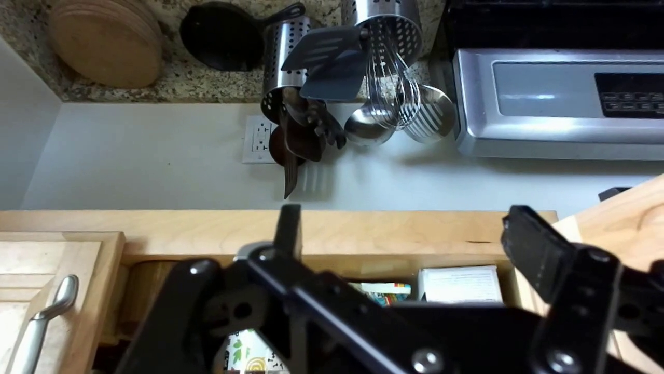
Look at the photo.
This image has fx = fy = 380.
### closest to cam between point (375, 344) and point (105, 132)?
point (375, 344)

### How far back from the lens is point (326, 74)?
around 517 mm

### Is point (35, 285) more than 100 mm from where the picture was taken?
yes

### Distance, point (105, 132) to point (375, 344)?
around 832 mm

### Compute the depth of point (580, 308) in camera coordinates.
around 87 mm

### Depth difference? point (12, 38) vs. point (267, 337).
around 531 mm

